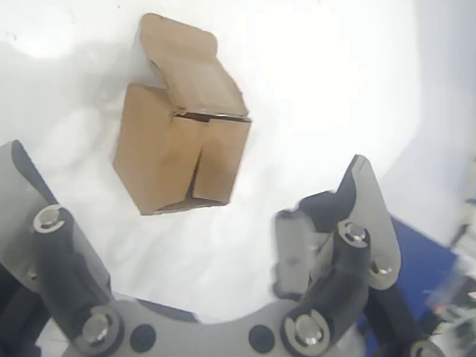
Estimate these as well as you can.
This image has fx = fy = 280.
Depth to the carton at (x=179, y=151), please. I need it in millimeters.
Depth: 207 mm.

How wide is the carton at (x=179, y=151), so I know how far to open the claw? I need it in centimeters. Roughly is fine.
Just about 11 cm.

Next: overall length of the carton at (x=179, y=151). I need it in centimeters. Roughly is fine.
close to 17 cm

